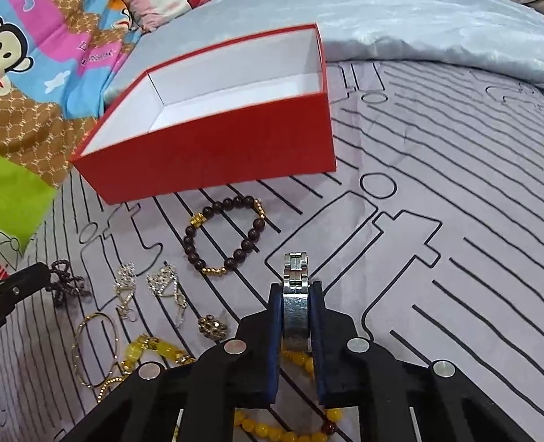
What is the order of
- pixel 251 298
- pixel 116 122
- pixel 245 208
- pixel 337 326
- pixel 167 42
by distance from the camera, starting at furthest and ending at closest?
pixel 167 42 → pixel 116 122 → pixel 245 208 → pixel 251 298 → pixel 337 326

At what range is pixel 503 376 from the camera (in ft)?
0.294

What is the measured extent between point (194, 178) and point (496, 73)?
0.389 m

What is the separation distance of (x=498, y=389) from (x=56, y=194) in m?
0.490

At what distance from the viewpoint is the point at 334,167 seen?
0.196 m

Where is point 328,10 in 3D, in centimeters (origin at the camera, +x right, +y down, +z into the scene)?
(9.0, -36.9, 38.0)

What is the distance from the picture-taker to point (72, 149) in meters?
0.402

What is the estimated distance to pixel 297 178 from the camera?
0.203m

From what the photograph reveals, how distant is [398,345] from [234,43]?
0.334m

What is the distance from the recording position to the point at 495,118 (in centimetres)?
19.1

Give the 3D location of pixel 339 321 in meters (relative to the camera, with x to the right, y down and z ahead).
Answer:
(0.021, 0.033, 0.085)

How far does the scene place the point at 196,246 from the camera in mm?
192

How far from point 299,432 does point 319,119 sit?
0.178m

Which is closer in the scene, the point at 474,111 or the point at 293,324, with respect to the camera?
the point at 293,324

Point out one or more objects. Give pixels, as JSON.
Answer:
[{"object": "silver metal band", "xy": [295, 308]}, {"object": "dark bead strand", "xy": [65, 279]}]

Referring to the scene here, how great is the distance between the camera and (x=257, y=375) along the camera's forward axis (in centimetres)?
6.5

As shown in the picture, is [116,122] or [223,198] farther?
[116,122]

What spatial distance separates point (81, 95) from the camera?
15.89 inches
